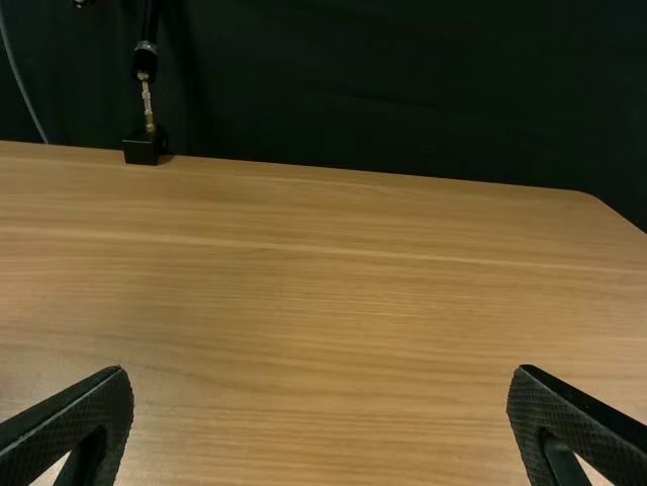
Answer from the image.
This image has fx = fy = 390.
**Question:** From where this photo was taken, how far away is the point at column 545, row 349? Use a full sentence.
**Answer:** From where the picture was taken, the point at column 545, row 349 is about 0.327 meters away.

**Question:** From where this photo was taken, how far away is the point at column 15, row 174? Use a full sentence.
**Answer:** From where the picture was taken, the point at column 15, row 174 is about 0.503 meters away.

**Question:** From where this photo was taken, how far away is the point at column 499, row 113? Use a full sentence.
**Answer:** From where the picture was taken, the point at column 499, row 113 is about 0.642 meters away.

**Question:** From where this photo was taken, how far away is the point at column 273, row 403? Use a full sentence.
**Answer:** From where the picture was taken, the point at column 273, row 403 is about 0.261 meters away.

